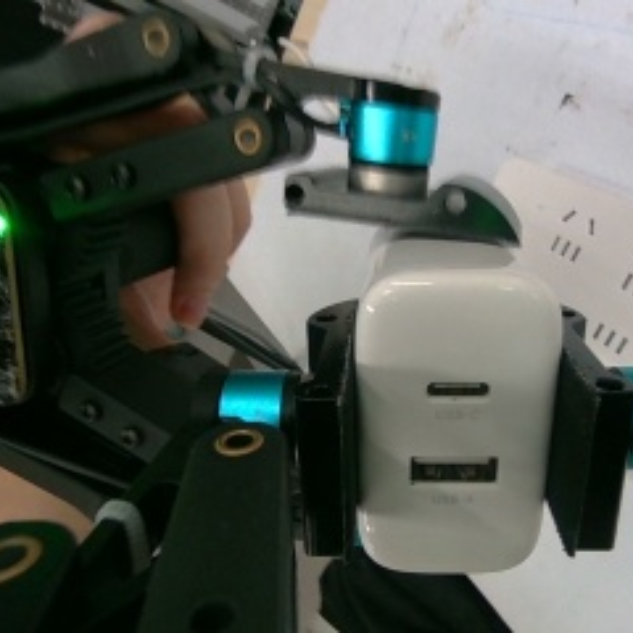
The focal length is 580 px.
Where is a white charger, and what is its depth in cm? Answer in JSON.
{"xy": [457, 320], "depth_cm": 8.3}
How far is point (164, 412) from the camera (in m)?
0.127
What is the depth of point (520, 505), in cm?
9.2
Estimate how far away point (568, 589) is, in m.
0.278
